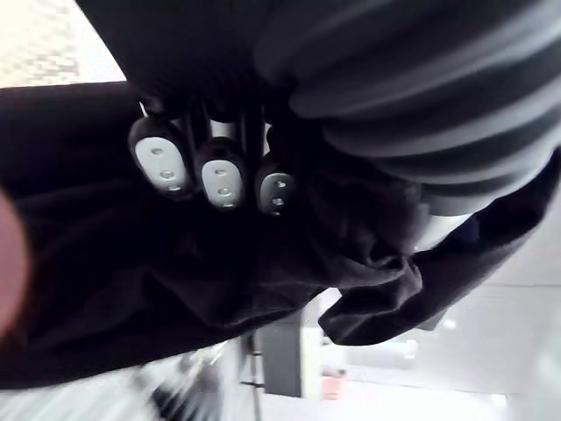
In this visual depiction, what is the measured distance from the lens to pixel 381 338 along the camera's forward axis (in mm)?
118

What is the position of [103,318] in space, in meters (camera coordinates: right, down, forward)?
(-0.078, 0.042, 0.112)

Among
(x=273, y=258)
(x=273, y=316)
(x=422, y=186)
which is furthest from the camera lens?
(x=273, y=316)

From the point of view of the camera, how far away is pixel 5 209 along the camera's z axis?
0.108m

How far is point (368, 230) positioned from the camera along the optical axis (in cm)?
7.4

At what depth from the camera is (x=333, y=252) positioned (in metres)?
0.080

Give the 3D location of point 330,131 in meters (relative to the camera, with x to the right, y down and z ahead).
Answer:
(0.010, -0.021, 0.064)

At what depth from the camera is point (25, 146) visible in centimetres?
10.5

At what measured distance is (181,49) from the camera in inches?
2.54

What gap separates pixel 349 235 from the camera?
0.248 feet

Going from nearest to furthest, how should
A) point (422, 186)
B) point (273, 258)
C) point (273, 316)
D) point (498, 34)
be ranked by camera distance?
point (498, 34) < point (422, 186) < point (273, 258) < point (273, 316)

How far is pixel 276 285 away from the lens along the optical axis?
0.097 metres

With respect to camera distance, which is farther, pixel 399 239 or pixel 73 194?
pixel 73 194

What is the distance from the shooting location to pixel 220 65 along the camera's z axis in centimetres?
6.7

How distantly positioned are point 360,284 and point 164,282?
0.257 ft

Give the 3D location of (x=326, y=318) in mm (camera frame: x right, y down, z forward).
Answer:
(16, 42, 111)

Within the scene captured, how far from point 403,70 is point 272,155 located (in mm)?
47

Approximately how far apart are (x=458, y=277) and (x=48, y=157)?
16.5cm

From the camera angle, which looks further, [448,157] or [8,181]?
[8,181]

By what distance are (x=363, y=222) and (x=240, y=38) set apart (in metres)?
0.054

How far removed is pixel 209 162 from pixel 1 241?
10.0 cm

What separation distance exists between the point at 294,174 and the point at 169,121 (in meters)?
0.043
